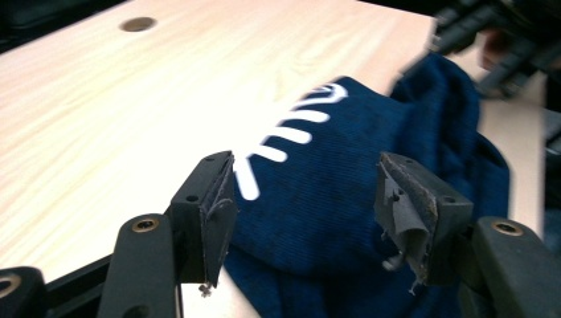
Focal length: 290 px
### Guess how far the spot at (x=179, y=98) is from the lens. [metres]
0.31

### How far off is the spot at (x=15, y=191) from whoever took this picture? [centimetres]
23

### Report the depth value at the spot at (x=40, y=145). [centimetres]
27

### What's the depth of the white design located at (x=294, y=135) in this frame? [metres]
0.24

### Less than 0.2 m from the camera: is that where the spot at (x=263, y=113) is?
No.

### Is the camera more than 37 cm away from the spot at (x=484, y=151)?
No.

